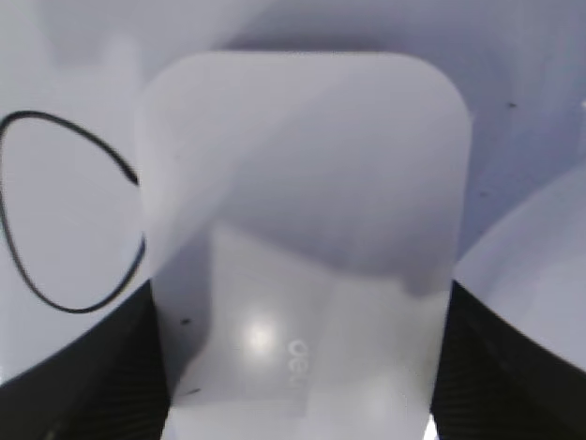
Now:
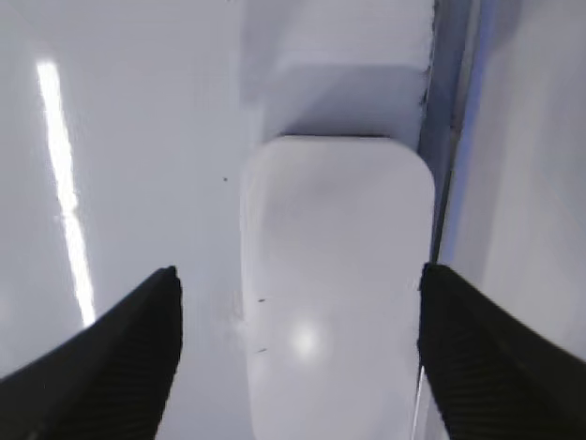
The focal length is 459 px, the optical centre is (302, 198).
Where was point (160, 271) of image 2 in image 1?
on the gripper
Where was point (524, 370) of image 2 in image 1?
on the gripper
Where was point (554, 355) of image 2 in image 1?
on the gripper
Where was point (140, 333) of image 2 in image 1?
on the gripper
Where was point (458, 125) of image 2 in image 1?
out of view
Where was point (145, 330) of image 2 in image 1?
on the gripper
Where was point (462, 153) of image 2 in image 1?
out of view
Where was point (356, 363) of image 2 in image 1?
out of view
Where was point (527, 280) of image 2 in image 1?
out of view
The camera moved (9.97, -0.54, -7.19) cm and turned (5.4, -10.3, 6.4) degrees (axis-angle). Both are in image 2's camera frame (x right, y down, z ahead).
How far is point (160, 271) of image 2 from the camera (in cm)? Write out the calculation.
Same point in image 1: it moves with the camera, so can't triangulate
Depth ≈ 11.4 cm
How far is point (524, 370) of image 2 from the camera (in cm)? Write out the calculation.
Same point in image 1: it moves with the camera, so can't triangulate
Depth ≈ 7.3 cm
